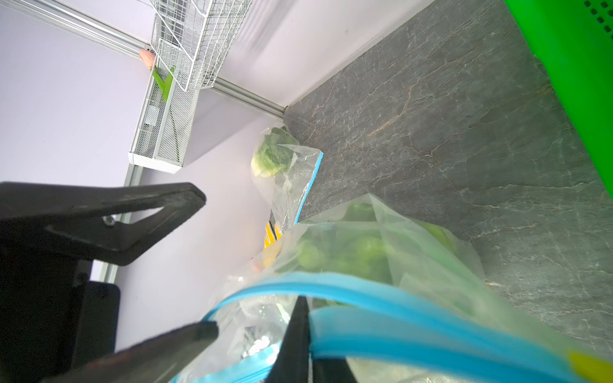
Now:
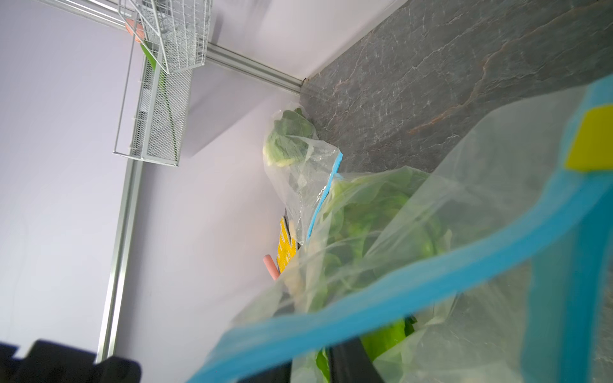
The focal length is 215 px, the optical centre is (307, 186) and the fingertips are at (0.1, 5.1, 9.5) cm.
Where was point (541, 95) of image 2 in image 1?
[436, 106]
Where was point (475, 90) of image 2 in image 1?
[405, 105]
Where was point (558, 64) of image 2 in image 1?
[442, 90]
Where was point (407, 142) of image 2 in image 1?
[368, 142]
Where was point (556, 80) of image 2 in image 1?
[442, 98]
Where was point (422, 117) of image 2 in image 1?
[376, 125]
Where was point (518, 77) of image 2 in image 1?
[425, 97]
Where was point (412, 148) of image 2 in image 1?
[371, 146]
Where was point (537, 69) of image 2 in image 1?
[433, 92]
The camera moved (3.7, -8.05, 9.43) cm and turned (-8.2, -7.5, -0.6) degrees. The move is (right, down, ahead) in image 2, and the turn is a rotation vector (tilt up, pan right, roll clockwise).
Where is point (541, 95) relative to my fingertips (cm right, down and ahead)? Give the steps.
In image 1: (436, 106)
Lens distortion: small
With the camera's turn undone = (436, 106) rotated by (8.2, 7.5, 0.6) degrees = (491, 60)
Shift in x = 491 - 541 = -50 px
Pixels from centre = 491 - 307 = 184 px
Depth = (focal length × move right - pixels from centre × move ahead) / shift = (215 × 3.7 - 184 × 9.43) / (-50) = (795.5 - 1735.12) / (-50) = -939.62 / (-50) = 18.8 cm
Right of the camera ≈ 20.6 cm
Down from the camera ≈ -7.4 cm
Offset = (right, down, depth) - fingertips = (20.6, -7.4, 18.8) - (0.1, 5.1, 9.5) = (20.5, -12.5, 9.3) cm
Between the fingers? no
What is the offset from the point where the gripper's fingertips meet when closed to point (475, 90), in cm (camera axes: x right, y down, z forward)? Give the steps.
In image 1: (405, 105)
Lens distortion: small, but non-square pixels can throw off triangulation
Estimated depth ≈ 22.6 cm
Right of the camera ≈ 17.7 cm
Down from the camera ≈ -9.4 cm
Offset = (right, down, depth) - fingertips = (17.7, -9.4, 22.6) - (0.1, 5.1, 9.5) = (17.6, -14.5, 13.1) cm
Between the fingers? no
